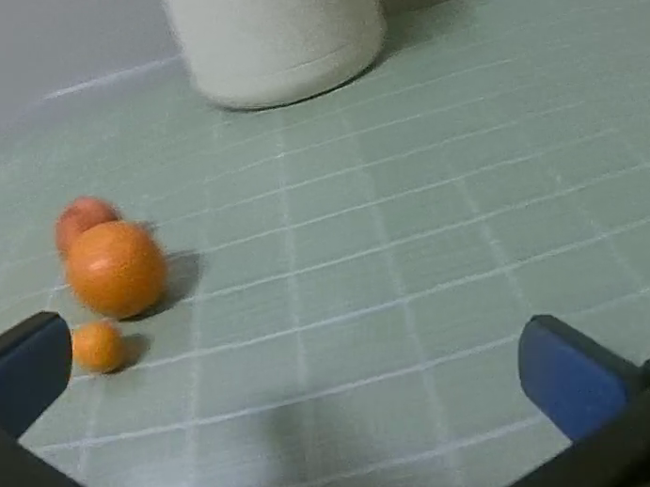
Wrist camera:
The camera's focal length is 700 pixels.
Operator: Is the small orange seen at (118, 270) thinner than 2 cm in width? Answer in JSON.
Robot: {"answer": false}
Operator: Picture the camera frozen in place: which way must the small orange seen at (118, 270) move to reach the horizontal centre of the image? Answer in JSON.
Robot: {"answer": "right"}
